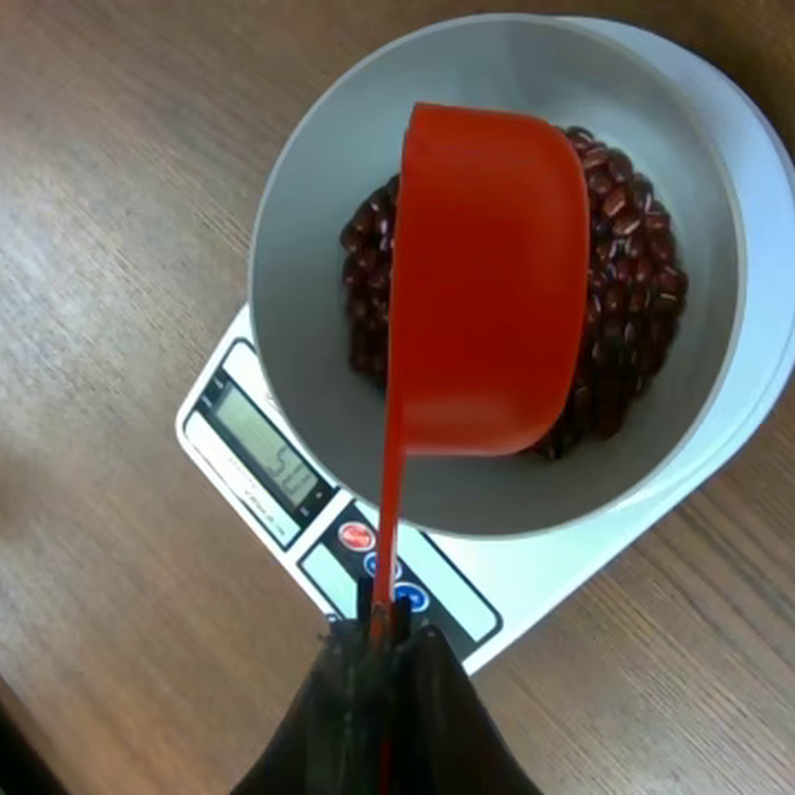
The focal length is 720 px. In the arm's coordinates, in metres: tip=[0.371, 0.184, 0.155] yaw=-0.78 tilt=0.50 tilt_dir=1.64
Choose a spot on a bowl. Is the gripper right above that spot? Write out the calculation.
Bowl: at (290, 210)
Going straight down, the gripper lands at: (531, 511)
Offset right in the picture ≈ -0.067 m
Offset up in the picture ≈ 0.073 m
Picture right, in the arm's axes = (cos(yaw), sin(yaw)) = (cos(-0.78), sin(-0.78)) = (0.711, -0.703)
Picture up, in the arm's axes = (-sin(yaw), cos(yaw)) = (0.703, 0.711)
Move = offset right × picture right + offset up × picture up = -0.067 × (0.711, -0.703) + 0.073 × (0.703, 0.711) = (0.004, 0.099) m
Target = tip + move = (0.371, 0.184) + (0.004, 0.099) = (0.375, 0.283) m
Distance to move = √(0.004² + 0.099²) = 0.099 m
Lined up (within 0.02 m)? 0.099 ≥ 0.02, so no
